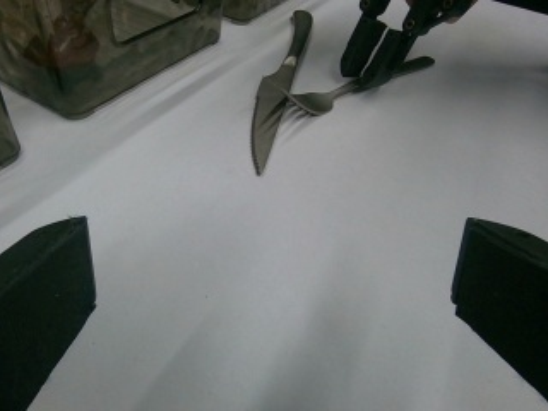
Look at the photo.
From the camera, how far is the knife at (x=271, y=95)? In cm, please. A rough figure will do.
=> 25 centimeters.
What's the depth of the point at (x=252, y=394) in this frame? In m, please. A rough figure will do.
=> 0.12 meters.
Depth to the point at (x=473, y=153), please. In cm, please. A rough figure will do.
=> 25 centimeters.
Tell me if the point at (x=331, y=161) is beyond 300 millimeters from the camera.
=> Nope.
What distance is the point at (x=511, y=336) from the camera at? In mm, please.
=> 74 millimeters.
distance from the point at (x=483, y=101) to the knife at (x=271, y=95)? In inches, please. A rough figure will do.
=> 7 inches.
